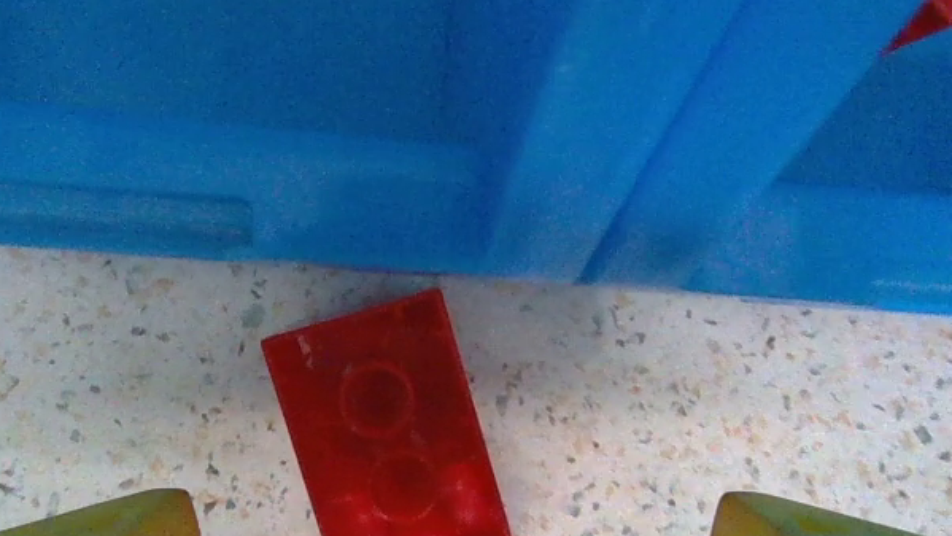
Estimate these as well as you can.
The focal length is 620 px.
in the photo, does the red lego @ (399,482) have to go down or up to get to the blue tray @ (253,172)? Answer: Up
which way do i move the gripper sideways to get away from the blue tray @ (253,172)? Answer: Right
quick one: does the red lego @ (399,482) move right or left to get to the blue tray @ (253,172)? Answer: Left
From the camera's point of view, does the red lego @ (399,482) need to move closer or farther to get to the blue tray @ (253,172)? Answer: Closer
